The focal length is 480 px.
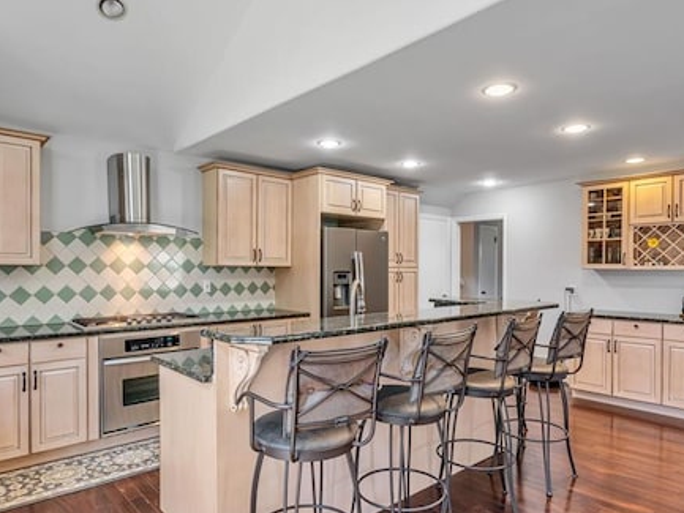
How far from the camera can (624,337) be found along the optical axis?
4.54 m

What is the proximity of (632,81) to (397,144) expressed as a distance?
1.70 metres

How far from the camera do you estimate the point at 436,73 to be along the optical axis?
244 centimetres

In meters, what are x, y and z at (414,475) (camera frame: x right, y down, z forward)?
(0.44, 1.32, 2.90)

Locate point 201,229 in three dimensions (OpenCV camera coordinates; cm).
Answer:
(-130, -25, 453)

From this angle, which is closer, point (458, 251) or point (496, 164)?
point (496, 164)

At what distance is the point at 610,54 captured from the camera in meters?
2.22

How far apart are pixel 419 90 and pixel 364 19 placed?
0.54 m

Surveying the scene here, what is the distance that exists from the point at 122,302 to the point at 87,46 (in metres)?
2.01

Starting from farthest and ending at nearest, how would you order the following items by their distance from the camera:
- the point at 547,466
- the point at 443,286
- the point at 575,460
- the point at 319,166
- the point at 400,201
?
1. the point at 443,286
2. the point at 400,201
3. the point at 319,166
4. the point at 575,460
5. the point at 547,466

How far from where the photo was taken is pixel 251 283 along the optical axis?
16.1ft

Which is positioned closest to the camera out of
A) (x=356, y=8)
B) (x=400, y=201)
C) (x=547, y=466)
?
(x=356, y=8)

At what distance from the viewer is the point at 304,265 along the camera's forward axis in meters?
4.57

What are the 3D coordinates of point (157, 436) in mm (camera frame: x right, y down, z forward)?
(-1440, 1406, 3788)

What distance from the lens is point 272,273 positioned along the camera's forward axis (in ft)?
16.4

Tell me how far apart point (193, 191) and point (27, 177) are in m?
1.35

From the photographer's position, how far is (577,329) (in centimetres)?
305

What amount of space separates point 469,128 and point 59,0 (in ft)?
8.63

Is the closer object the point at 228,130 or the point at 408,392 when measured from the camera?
the point at 408,392

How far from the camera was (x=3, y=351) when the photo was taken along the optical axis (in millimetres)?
3079

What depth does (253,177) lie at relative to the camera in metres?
4.44

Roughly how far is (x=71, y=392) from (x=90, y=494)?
2.46 ft

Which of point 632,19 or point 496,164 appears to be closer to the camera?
point 632,19
